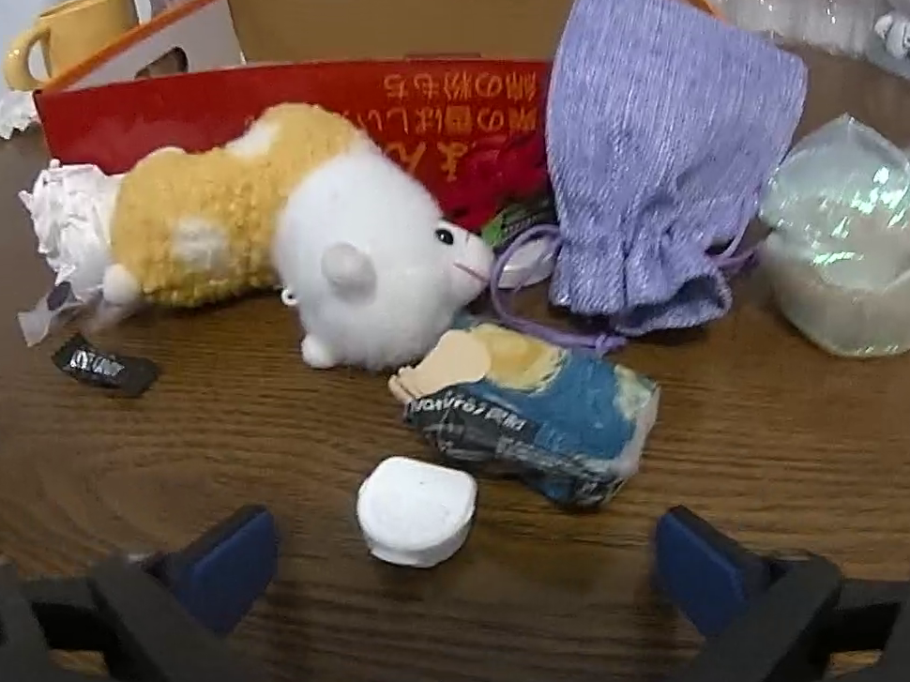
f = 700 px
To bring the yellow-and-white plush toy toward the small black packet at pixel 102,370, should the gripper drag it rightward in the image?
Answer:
no
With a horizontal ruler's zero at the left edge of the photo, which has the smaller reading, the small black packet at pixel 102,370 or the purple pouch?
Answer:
the small black packet
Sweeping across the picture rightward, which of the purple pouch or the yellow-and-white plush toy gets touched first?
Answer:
the yellow-and-white plush toy
